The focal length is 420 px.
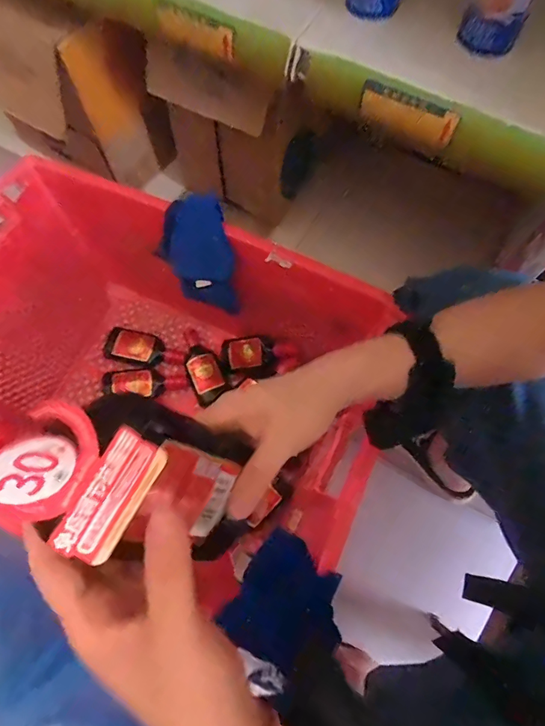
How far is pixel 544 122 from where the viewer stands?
20.37 inches

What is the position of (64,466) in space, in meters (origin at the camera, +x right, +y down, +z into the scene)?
(-0.086, 0.043, 0.174)

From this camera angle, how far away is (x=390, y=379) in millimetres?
303

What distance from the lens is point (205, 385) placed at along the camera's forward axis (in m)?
0.809

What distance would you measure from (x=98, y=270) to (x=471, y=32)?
0.690 metres

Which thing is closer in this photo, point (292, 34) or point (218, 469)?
point (218, 469)

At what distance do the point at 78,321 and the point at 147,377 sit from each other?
0.574ft

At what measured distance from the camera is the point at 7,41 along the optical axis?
22.77 inches

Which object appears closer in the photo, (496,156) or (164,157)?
(496,156)

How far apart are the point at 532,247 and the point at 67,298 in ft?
2.468

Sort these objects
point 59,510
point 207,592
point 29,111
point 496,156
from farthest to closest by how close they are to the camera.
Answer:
point 29,111 > point 207,592 > point 496,156 > point 59,510

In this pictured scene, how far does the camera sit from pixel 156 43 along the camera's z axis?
0.489 metres

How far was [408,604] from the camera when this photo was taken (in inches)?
28.38

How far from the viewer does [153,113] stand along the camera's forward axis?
71.4cm

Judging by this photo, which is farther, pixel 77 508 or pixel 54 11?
pixel 54 11

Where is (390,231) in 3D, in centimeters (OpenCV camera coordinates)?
(16.5, -18.5, 59.5)

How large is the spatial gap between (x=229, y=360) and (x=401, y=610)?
21.19 inches

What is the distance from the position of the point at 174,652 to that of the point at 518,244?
1.718ft

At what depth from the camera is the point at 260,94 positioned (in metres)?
0.474

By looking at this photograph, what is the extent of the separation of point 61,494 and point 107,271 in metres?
0.736

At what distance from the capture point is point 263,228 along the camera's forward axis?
0.818 meters

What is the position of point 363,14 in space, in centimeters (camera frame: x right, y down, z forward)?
(8.7, -33.5, 40.6)

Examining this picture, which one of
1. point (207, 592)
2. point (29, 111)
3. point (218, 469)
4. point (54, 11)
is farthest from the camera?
point (29, 111)
